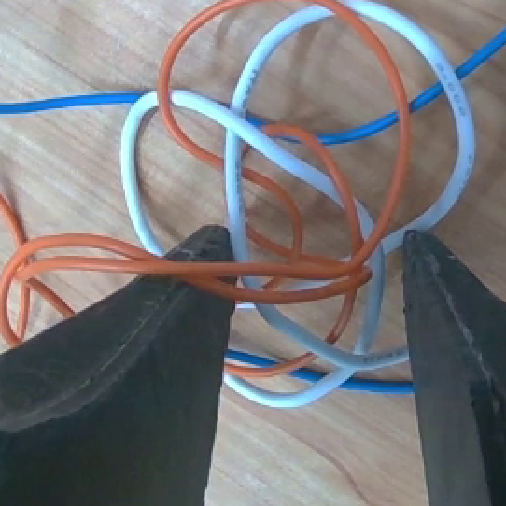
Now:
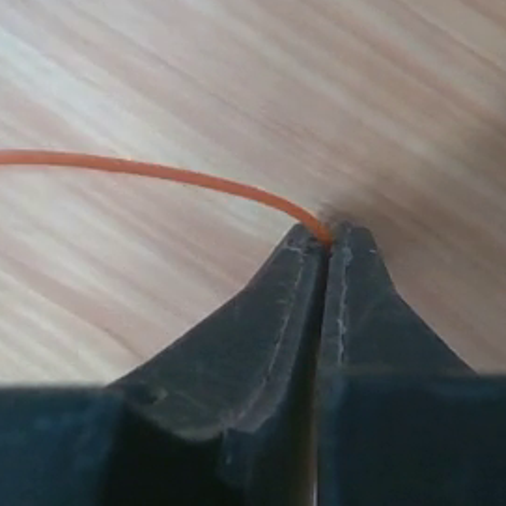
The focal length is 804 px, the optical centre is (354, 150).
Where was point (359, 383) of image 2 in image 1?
on the gripper
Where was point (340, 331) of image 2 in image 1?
on the gripper
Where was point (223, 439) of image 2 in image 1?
on the gripper
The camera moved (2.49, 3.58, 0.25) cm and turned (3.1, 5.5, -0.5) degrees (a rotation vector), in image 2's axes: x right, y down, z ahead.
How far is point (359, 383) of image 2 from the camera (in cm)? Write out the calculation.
Same point in image 1: it moves with the camera, so can't triangulate
Estimated depth ≈ 3.4 cm
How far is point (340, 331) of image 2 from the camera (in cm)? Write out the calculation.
Same point in image 1: it moves with the camera, so can't triangulate
Estimated depth ≈ 9.3 cm
